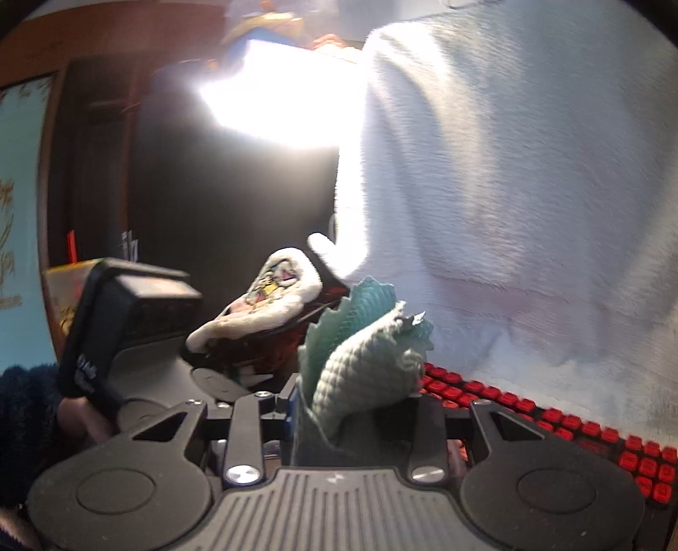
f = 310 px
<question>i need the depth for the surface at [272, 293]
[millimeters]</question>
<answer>Estimated at 369 mm.</answer>
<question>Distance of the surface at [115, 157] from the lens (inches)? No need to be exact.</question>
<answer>It's about 57 in away.</answer>
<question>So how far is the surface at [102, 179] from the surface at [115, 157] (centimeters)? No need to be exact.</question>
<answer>My estimate is 16 cm.</answer>
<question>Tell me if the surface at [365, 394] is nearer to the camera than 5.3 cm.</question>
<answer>no</answer>
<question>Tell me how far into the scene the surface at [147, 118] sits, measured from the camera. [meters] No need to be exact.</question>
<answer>0.32 m or so.</answer>
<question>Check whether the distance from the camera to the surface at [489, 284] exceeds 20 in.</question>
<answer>no</answer>
